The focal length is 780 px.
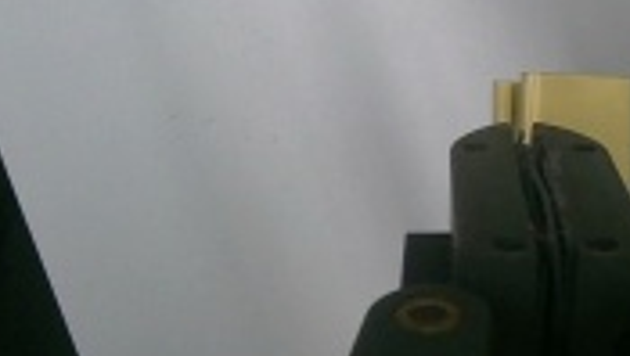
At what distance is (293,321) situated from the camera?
0.221 meters

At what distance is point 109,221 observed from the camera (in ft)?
0.776

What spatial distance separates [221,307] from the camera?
0.227 metres

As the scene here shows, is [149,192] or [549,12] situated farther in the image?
[149,192]

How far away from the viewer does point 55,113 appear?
242 mm

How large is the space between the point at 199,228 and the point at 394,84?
68 mm

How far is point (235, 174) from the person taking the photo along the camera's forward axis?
8.96 inches

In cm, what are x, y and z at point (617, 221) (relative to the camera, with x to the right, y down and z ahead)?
(3.5, 0.5, 8.6)

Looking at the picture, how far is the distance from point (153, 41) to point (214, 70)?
0.066ft

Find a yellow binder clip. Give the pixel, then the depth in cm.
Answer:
[574,113], 13.3 cm

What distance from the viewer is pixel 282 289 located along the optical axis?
0.223 metres

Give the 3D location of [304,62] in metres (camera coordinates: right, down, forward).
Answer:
(-0.002, -0.032, 0.223)

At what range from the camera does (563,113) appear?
0.438 feet

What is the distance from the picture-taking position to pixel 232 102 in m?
0.228

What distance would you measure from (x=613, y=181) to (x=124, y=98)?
169 mm

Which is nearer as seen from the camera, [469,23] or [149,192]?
[469,23]

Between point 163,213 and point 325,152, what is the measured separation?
5.0cm

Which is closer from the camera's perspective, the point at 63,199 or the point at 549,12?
the point at 549,12
